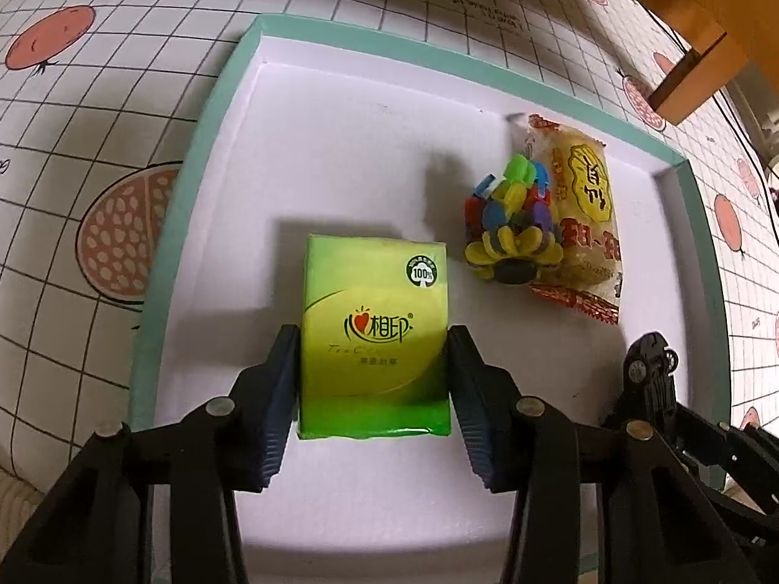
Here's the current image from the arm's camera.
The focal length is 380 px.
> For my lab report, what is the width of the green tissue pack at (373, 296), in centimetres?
Approximately 4.4 centimetres.
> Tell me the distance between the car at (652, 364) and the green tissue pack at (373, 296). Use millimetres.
Approximately 136 millimetres.
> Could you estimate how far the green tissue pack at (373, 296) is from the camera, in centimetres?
Approximately 11.5 centimetres.
